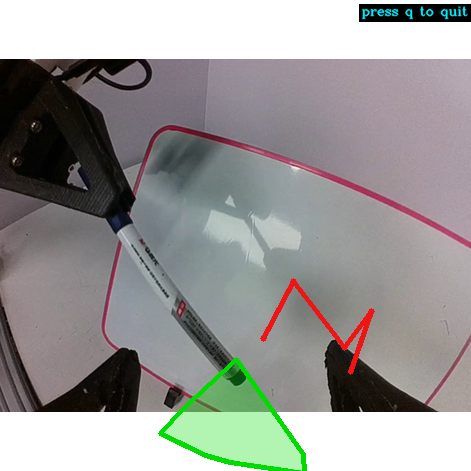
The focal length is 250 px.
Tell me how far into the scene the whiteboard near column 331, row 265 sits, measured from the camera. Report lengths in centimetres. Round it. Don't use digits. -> twenty-two centimetres
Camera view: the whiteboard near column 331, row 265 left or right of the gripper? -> right
